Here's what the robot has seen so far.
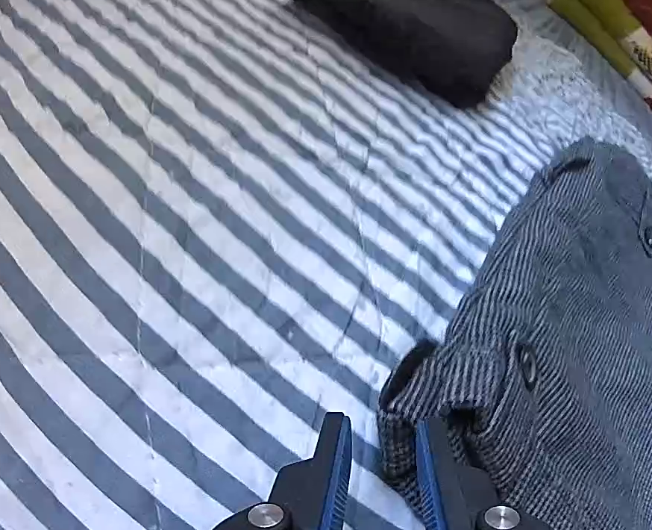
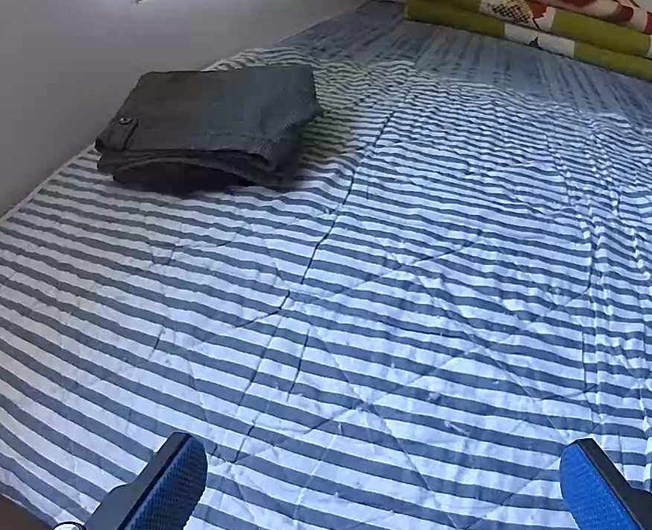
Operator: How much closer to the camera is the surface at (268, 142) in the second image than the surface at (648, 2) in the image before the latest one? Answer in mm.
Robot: 490
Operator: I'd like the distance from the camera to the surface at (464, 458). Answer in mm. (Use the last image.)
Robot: 269
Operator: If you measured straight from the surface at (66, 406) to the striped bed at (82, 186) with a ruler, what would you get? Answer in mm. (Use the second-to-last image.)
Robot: 90
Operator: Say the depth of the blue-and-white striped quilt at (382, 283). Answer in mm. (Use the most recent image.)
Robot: 396
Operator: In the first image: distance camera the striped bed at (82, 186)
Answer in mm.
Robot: 168
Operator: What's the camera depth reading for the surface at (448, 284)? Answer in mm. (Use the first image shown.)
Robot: 227
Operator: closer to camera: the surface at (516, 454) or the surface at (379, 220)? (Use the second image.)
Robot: surface at (516, 454)
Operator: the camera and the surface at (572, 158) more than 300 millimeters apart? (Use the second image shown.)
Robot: Yes.
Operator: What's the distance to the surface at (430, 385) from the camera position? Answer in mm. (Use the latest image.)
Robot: 314
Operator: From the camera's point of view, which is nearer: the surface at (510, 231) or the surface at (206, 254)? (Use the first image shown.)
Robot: surface at (206, 254)
